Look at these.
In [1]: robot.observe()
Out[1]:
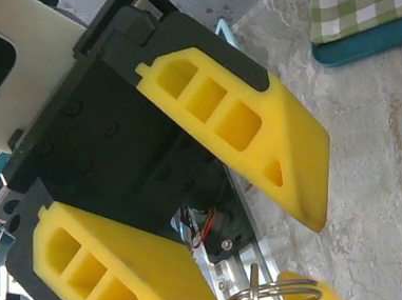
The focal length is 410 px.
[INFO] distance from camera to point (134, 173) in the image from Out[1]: 16.5 cm
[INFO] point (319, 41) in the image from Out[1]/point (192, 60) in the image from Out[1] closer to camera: point (192, 60) in the image from Out[1]
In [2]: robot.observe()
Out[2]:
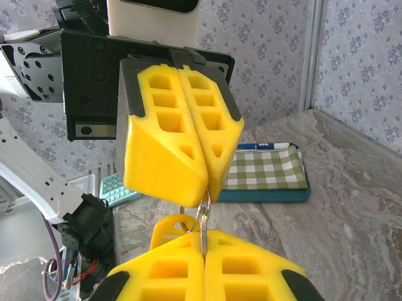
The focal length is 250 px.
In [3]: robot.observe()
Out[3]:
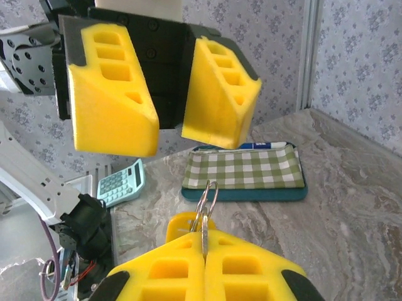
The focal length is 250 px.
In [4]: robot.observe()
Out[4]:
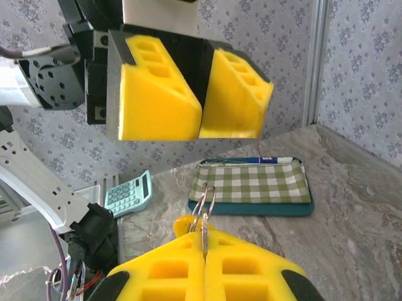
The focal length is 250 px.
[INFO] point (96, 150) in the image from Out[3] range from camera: 9.2 cm
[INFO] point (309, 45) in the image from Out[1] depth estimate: 56.2 cm
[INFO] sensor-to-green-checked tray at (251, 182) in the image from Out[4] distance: 66.9 cm
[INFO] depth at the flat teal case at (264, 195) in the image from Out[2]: 58.0 cm
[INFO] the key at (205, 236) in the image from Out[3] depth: 8.1 cm
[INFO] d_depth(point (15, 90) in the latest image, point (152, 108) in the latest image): 16.8 cm
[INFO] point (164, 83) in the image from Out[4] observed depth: 9.9 cm
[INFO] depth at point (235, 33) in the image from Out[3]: 70.8 cm
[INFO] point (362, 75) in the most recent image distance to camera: 68.5 cm
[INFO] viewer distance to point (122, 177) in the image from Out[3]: 69.0 cm
